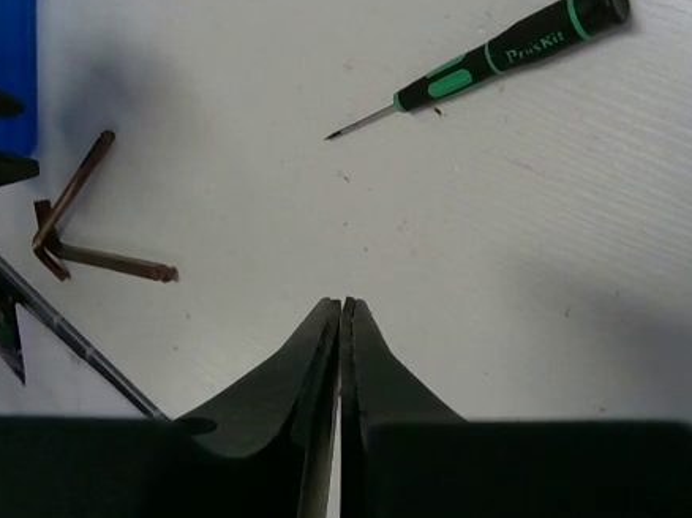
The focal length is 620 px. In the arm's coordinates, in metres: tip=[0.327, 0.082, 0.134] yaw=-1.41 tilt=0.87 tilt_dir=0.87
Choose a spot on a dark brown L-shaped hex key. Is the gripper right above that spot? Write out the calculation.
Dark brown L-shaped hex key: pixel (49, 250)
Going straight down, the gripper lands at: (545, 222)
Gap right in the picture ≈ -0.414 m
Gap up in the picture ≈ -0.084 m
Picture right, in the arm's axes = (cos(yaw), sin(yaw)) = (cos(-1.41), sin(-1.41)) = (0.160, -0.987)
Picture up, in the arm's axes = (-sin(yaw), cos(yaw)) = (0.987, 0.160)
Move = gap right * picture right + gap up * picture up = -0.414 * (0.160, -0.987) + (-0.084) * (0.987, 0.160) = (-0.149, 0.395) m
New position = tip + move = (0.327, 0.082) + (-0.149, 0.395) = (0.178, 0.477) m
Length of the move = sqrt((-0.149)^2 + 0.395^2) = 0.422 m
Lined up (within 0.02 m)? 0.422 >= 0.02, so no
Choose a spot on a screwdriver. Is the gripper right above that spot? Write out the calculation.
Screwdriver: pixel (597, 8)
Going straight down, the gripper lands at: (545, 222)
Gap right in the picture ≈ 0.019 m
Gap up in the picture ≈ 0.077 m
Picture right, in the arm's axes = (cos(yaw), sin(yaw)) = (cos(-1.41), sin(-1.41)) = (0.160, -0.987)
Picture up, in the arm's axes = (-sin(yaw), cos(yaw)) = (0.987, 0.160)
Move = gap right * picture right + gap up * picture up = 0.019 * (0.160, -0.987) + 0.077 * (0.987, 0.160) = (0.079, -0.006) m
New position = tip + move = (0.327, 0.082) + (0.079, -0.006) = (0.406, 0.076) m
Length of the move = sqrt(0.079^2 + (-0.006)^2) = 0.079 m
Lined up (within 0.02 m)? 0.079 >= 0.02, so no
